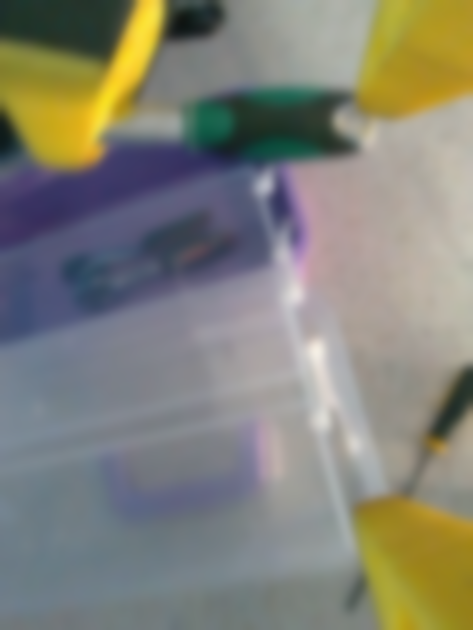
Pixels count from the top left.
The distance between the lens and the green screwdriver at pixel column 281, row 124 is 13 centimetres.
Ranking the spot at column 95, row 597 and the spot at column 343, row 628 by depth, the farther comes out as the spot at column 95, row 597.
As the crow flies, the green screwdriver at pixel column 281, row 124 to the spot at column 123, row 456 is 27 centimetres.
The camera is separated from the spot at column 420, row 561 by 7 centimetres.
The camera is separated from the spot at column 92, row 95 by 11 centimetres.
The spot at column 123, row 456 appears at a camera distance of 31 centimetres.
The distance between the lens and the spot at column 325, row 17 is 38 centimetres.
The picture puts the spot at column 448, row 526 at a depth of 8 centimetres.
